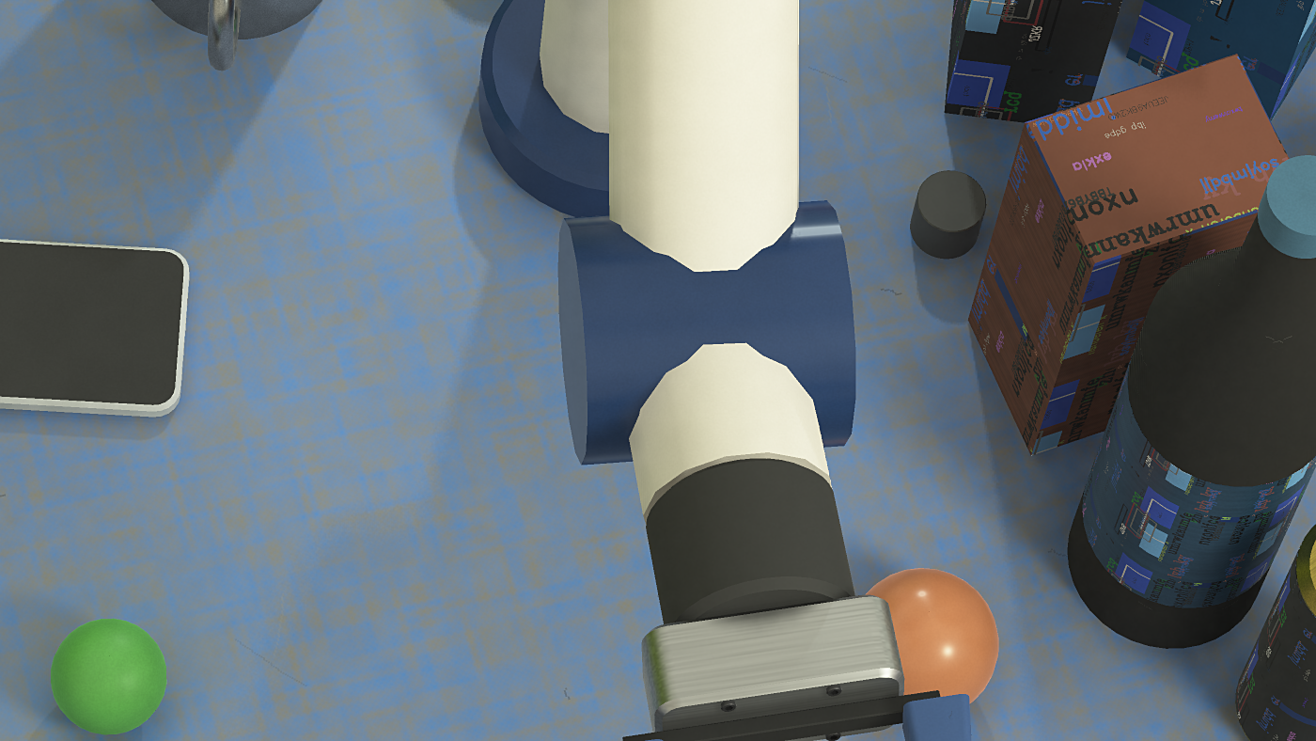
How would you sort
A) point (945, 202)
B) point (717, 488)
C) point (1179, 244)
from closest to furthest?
point (717, 488), point (1179, 244), point (945, 202)

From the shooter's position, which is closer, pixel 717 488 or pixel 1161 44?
pixel 717 488

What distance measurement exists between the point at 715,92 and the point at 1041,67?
0.352m

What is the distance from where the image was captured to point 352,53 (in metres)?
2.056

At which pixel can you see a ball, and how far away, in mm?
(108, 676), 1889 mm

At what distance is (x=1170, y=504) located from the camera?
1.861m

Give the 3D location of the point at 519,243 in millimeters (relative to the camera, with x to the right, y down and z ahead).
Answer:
(-54, -50, 2024)

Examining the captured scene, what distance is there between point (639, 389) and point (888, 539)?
300 mm

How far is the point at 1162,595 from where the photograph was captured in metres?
1.927

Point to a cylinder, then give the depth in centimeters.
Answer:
(947, 214), 201.7 centimeters

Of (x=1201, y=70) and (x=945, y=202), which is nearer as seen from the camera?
(x=1201, y=70)

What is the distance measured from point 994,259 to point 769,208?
27.0 centimetres

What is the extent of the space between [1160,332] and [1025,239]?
0.124 m

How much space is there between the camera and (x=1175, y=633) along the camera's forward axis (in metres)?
1.956

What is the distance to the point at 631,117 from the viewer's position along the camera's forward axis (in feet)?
5.606

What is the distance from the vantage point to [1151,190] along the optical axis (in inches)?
73.53

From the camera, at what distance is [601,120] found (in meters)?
2.000

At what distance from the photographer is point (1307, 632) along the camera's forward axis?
1.852m

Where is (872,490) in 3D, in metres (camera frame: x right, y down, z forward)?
(0.083, 0.046, 1.990)
